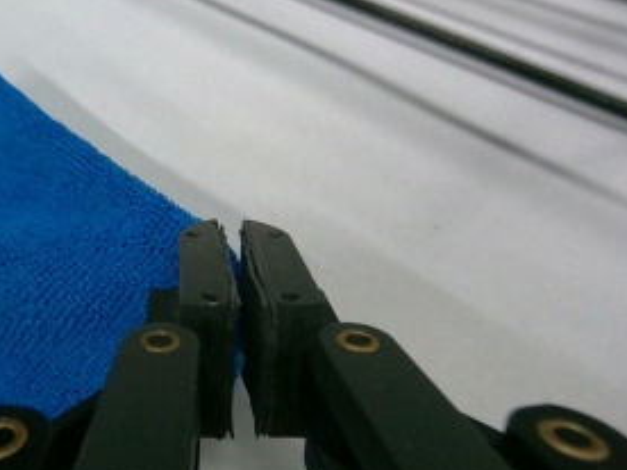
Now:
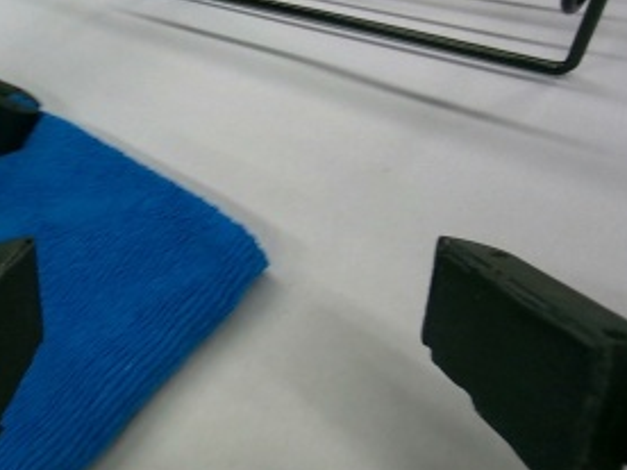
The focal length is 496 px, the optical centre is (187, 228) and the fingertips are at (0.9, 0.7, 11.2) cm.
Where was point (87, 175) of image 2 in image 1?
[49, 181]
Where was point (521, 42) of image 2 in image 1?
[615, 78]
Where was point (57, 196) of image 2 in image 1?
[11, 205]
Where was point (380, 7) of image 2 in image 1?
[437, 4]
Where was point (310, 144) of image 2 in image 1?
[342, 177]
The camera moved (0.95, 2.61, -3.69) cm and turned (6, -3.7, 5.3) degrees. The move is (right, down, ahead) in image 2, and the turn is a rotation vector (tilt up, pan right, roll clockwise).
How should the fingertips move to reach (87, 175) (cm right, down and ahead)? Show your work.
Same point in image 1: (49, 181)
Lens distortion: small
With the camera's turn undone = (49, 181) rotated by (-6, 3.7, -5.3) degrees = (82, 245)
Shift in y = 245 - 175 = 70 px
Pixels from centre = 245 - 228 = 17 px
Depth = (focal length · move down - pixels from centre · move ahead) / shift = (496 · 2.61 - 17 · (-3.69)) / 70 = (1294.56 - (-62.73)) / 70 = 1357.29 / 70 = 19.4 cm
Right of the camera = (x - centre x) · depth / focal length = (87 - 187) · 19.4 / 496 = -3.9 cm
Down from the camera = (y - centre y) · depth / focal length = (175 - 228) · 19.4 / 496 = -2.1 cm
Offset = (right, down, depth) - fingertips = (-3.9, -2.1, 19.4) - (0.9, 0.7, 11.2) = (-4.8, -2.8, 8.2) cm
Would closing now pinch that exact spot? no
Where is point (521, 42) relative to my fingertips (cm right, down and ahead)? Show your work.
Same point in image 1: (615, 78)
Lens distortion: small
With the camera's turn undone = (615, 78) rotated by (-6, 3.7, -5.3) degrees = (645, 85)
Shift in x = 645 - 521 = 124 px
Pixels from centre = 645 - 187 = 458 px
Depth = (focal length · move right - pixels from centre · move ahead) / shift = (496 · 0.95 - 458 · (-3.69)) / 124 = (471.2 - (-1690.02)) / 124 = 2161.22 / 124 = 17.4 cm
Right of the camera ≈ 11.9 cm
Down from the camera ≈ -6.6 cm
Offset = (right, down, depth) - fingertips = (11.9, -6.6, 17.4) - (0.9, 0.7, 11.2) = (11.0, -7.3, 6.2) cm
Would closing now pinch that exact spot? no
